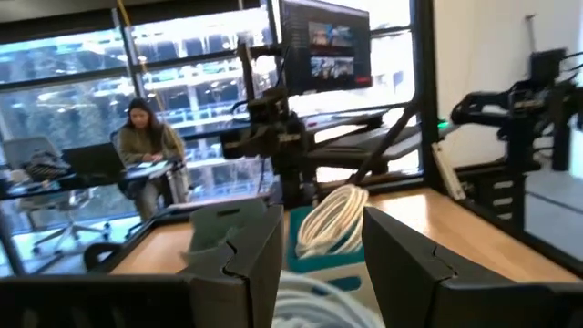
(1) Please estimate how far the teal bin at pixel <329, 262> lies ahead of the gripper tips along its pointing axis.
Solution: Moving straight along its axis, the tool tip reaches the level of the teal bin at pixel <329, 262> after 8.3 in.
(2) Tell me the up/down offset of the teal bin at pixel <329, 262> relative to the end effector's line of sight in the wrist image.
Solution: In the gripper's frame, the teal bin at pixel <329, 262> sits relative to its pointing line, up or down, at 7.3 in down.
